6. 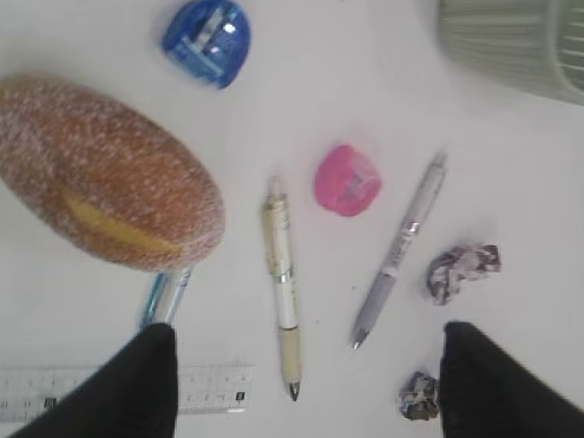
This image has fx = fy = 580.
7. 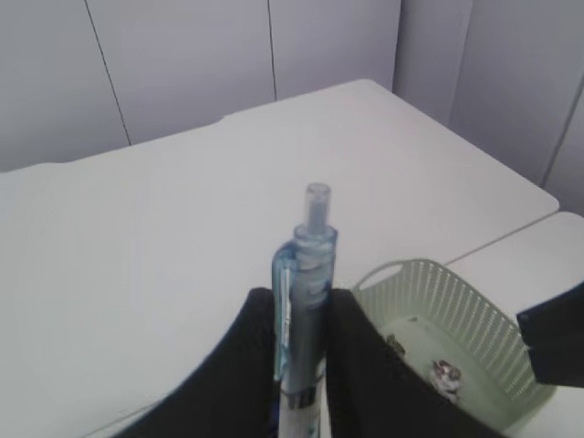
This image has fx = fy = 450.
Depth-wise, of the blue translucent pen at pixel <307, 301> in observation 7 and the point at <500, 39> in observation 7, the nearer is the blue translucent pen at pixel <307, 301> in observation 7.
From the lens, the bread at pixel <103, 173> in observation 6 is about 223 mm away.
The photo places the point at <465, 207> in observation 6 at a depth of 424 mm.
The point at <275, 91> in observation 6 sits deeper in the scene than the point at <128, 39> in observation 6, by 46 mm.
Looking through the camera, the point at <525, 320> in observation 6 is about 499 mm away.
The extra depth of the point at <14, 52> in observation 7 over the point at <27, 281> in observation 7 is 118 mm.
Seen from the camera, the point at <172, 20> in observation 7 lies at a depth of 886 mm.
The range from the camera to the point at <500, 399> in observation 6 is 90 mm.
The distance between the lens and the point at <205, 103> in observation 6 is 302 mm.
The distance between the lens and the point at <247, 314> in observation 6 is 346 mm.
